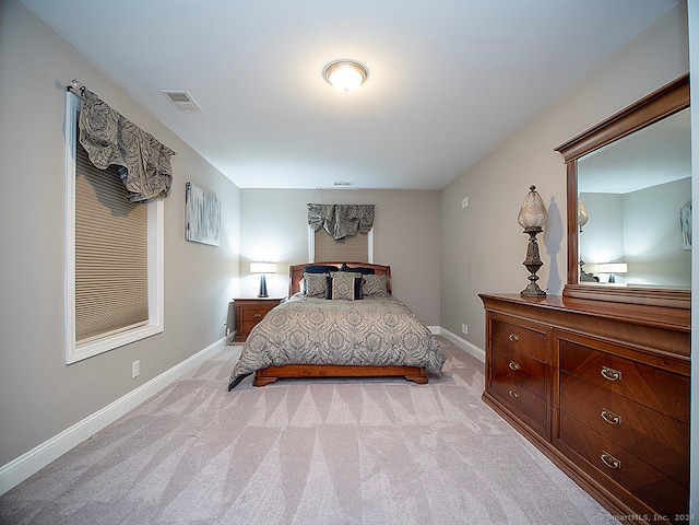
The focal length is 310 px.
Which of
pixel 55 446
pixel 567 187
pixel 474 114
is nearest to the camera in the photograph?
pixel 55 446

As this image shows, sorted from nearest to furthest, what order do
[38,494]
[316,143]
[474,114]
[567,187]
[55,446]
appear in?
[38,494]
[55,446]
[567,187]
[474,114]
[316,143]

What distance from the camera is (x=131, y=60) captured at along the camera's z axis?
2.02 m

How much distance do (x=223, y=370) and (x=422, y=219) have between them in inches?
148

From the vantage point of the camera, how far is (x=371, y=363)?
289 centimetres

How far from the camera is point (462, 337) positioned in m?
4.31

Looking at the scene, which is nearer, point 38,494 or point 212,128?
point 38,494

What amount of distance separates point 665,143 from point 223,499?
2.85 metres

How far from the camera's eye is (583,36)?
70.2 inches

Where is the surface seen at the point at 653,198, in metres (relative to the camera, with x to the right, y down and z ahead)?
(1.64, -0.34, 1.68)

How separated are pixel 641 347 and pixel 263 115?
2900mm

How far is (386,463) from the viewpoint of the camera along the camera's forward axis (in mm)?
1736

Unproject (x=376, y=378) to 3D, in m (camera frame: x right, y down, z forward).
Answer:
(0.26, 1.14, 3.04)

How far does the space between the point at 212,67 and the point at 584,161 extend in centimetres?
259

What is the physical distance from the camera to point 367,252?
5281 millimetres

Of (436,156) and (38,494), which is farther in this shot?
(436,156)

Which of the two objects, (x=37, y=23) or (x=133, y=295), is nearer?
(x=37, y=23)

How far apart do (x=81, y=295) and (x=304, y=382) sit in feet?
6.13

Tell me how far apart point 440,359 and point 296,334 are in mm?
1371

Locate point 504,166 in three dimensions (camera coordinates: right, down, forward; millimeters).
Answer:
(1619, -1001, 3260)

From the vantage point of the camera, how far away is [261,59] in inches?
78.0

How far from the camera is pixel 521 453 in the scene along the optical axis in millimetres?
1817

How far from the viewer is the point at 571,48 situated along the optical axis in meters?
1.88
